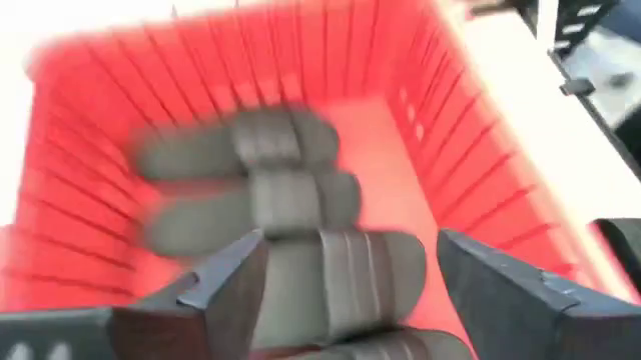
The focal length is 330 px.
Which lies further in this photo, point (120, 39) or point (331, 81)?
point (331, 81)

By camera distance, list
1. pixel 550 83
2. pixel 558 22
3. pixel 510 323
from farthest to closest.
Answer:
pixel 558 22 → pixel 550 83 → pixel 510 323

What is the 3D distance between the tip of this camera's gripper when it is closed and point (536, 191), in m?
0.219

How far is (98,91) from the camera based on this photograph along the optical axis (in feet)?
1.255

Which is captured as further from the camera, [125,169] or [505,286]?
[125,169]

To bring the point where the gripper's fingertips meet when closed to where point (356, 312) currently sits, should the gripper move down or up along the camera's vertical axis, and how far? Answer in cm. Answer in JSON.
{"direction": "down", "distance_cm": 10.0}

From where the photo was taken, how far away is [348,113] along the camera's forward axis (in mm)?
529

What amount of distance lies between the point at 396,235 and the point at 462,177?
0.323 ft

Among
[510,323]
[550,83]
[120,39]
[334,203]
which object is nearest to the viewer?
[510,323]

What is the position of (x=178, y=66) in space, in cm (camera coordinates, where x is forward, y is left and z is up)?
(39.7, 17.8, 14.5)

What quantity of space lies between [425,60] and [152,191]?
40.2cm

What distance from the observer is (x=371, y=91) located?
0.522m

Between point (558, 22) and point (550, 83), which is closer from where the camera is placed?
point (550, 83)

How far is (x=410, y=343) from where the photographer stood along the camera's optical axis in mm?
295

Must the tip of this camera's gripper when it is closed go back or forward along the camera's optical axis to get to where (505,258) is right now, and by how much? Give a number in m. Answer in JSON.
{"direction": "back", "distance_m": 0.028}

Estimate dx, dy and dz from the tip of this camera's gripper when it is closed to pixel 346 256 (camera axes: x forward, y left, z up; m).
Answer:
(0.208, -0.012, -0.052)

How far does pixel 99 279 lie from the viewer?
1.097 feet

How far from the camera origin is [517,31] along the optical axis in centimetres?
64.4

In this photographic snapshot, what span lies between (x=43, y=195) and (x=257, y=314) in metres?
0.302

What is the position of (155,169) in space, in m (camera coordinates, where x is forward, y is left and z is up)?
(0.454, 0.236, 0.020)

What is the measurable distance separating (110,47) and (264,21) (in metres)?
0.172

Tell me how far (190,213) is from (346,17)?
322 mm

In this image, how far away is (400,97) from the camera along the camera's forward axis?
0.468 m

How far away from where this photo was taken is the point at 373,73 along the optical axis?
19.12 inches

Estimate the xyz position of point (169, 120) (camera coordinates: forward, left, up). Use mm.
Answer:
(470, 223, 92)

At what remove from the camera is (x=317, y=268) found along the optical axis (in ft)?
1.079

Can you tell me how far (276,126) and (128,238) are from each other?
0.242 metres
